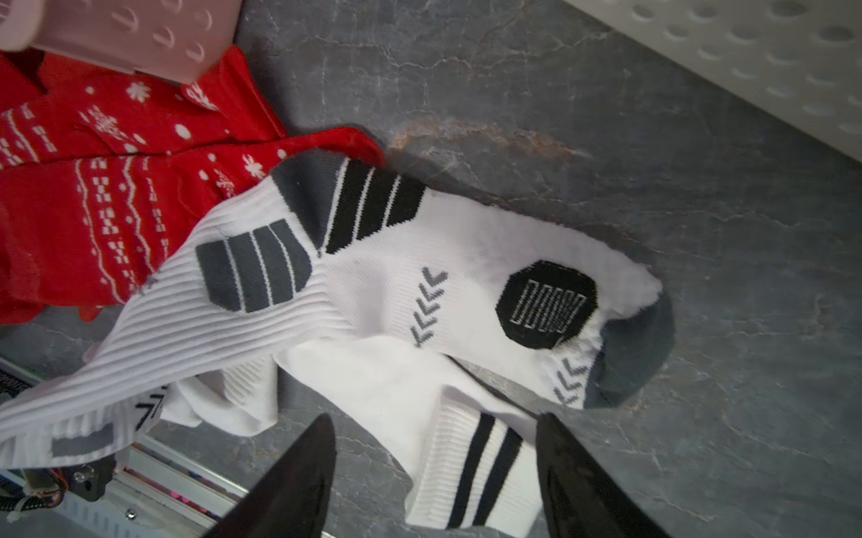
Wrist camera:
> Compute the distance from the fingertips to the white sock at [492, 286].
76 mm
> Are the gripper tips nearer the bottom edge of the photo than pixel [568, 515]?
no
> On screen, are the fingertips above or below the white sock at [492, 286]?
below
